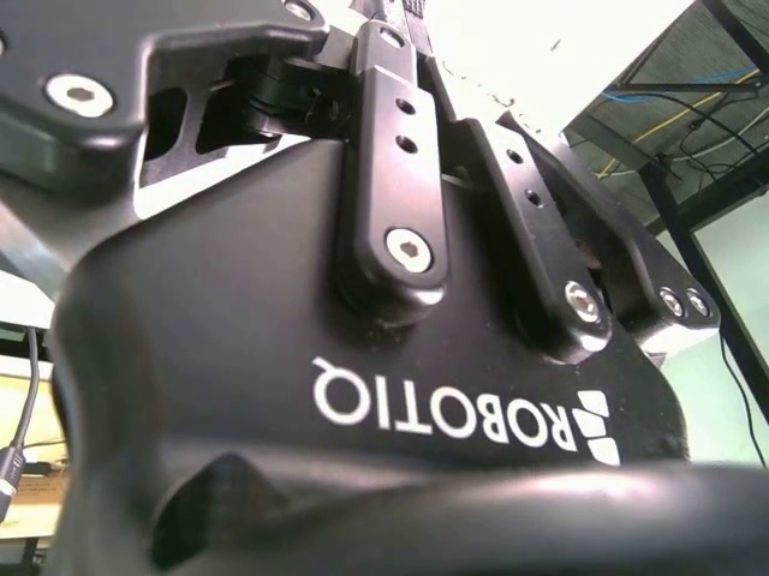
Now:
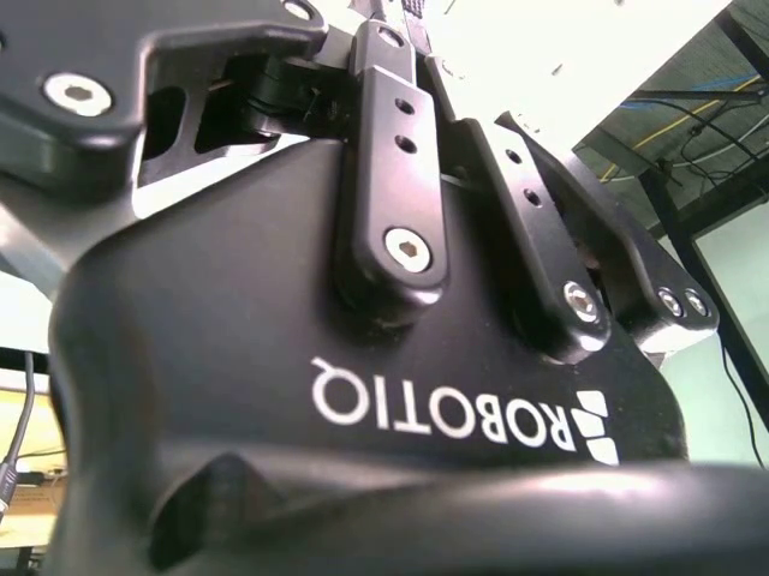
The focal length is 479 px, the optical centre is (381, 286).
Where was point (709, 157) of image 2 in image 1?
[709, 151]
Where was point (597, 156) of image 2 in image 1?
[597, 150]
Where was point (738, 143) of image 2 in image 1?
[738, 136]
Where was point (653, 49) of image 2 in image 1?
[640, 24]
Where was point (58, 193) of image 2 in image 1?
on the gripper
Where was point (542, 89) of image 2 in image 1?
[537, 63]
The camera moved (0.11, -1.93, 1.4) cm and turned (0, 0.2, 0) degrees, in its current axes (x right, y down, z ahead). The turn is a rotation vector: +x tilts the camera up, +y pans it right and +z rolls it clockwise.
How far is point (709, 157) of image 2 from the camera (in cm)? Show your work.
Match in image 1: (709, 151)
Lens distortion: small
Corrected for the turn = (709, 151) rotated by (0, -0.2, 0) degrees = (707, 151)
Parallax in y = 151 − 157 = -6 px, too small to triangulate
Depth by eye ≈ 130.6 cm
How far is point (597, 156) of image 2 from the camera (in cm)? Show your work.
Match in image 1: (597, 150)
Lens distortion: small
Corrected for the turn = (597, 150) rotated by (0, -0.2, 0) degrees = (595, 150)
Parallax in y = 150 − 156 = -6 px, too small to triangulate
Depth by eye ≈ 128.1 cm
